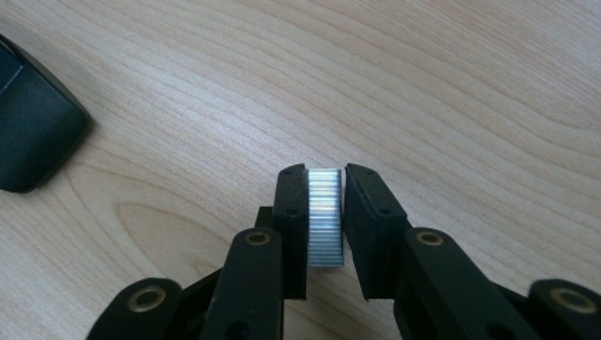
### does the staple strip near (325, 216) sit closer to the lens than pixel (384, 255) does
no

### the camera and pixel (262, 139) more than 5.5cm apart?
yes

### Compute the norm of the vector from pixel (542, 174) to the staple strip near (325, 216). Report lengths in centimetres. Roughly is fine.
Looks like 9cm.

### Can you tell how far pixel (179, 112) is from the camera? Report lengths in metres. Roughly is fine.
Somewhere near 0.13m.

